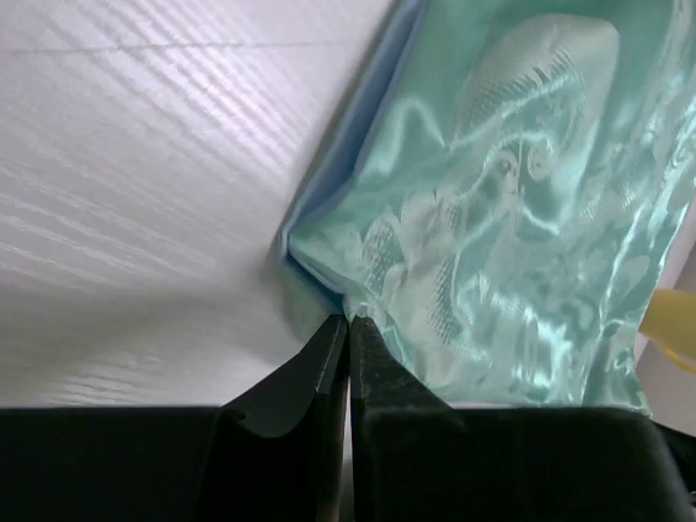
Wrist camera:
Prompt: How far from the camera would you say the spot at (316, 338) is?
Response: Approximately 12.0 cm.

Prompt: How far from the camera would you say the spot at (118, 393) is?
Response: Approximately 12.7 cm.

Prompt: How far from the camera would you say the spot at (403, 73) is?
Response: Approximately 14.6 cm.

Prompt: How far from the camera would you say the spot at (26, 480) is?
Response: Approximately 3.2 cm.

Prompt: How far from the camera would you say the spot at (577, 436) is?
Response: Approximately 3.1 cm.

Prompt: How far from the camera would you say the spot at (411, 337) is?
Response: Approximately 16.6 cm.

